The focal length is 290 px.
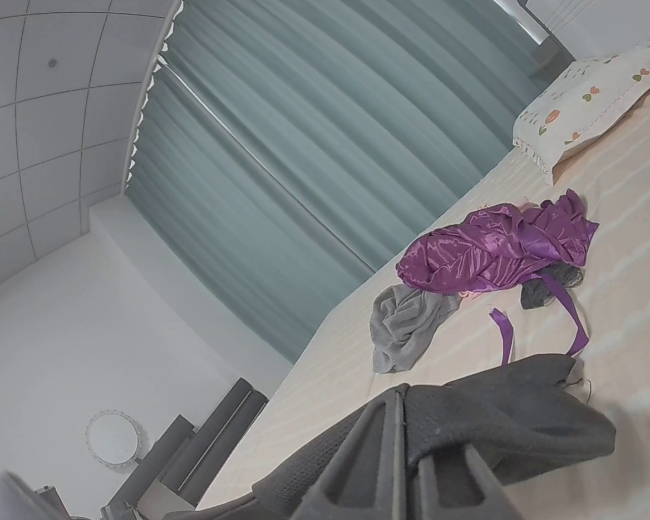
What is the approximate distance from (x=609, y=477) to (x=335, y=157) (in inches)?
71.89

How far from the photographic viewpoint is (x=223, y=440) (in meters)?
2.31

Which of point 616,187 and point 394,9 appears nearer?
point 616,187

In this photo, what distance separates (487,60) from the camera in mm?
1103

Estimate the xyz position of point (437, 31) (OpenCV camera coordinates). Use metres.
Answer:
(0.512, -1.184, 1.149)

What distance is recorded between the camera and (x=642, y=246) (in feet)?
0.64

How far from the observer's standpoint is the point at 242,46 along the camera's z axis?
167.2 centimetres

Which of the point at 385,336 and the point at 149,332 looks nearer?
the point at 385,336

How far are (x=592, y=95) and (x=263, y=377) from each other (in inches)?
123.25

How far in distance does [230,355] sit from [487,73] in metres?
3.05

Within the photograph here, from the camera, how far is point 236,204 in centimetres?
231.6

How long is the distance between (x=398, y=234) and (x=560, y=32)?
1390mm

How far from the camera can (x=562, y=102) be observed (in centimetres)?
47.8

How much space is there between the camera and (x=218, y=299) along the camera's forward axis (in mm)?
3052

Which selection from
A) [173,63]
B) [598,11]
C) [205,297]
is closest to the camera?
[598,11]

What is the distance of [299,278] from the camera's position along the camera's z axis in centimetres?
236.7

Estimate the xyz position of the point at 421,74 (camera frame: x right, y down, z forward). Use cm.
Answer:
(46.8, -98.7, 129.4)

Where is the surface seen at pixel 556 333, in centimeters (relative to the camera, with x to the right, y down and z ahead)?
(25.4, 8.8, 25.1)

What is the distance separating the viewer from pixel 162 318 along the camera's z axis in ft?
9.32

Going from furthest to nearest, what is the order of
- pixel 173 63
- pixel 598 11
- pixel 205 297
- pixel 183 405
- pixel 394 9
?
pixel 205 297 > pixel 183 405 > pixel 173 63 > pixel 394 9 > pixel 598 11

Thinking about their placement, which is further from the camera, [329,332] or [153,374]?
[153,374]

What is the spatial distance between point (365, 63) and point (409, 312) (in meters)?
1.47

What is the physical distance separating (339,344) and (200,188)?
2.00 m
